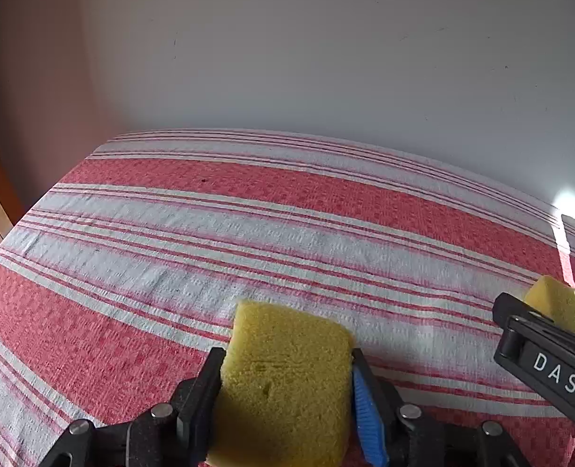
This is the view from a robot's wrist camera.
I want to know how far the spot at pixel <322, 462> is from the camera. Give it in millimeters.
Answer: about 69 mm
What's nearer the camera in this picture, the spot at pixel <319, 394> or the spot at pixel <135, 371>?
Answer: the spot at pixel <319, 394>
distance from camera to the spot at pixel <89, 266>, in millimeters?
Answer: about 158 mm
How far does the spot at pixel <530, 258> lie from the point of view of this shot, in millimeters?
Answer: about 178 mm
The spot at pixel <322, 462> and the spot at pixel <89, 266>: distance, in millimeters?
Answer: about 176 mm
Give me the depth of the spot at pixel <435, 58>. Give it in millimeters.
Answer: about 225 mm
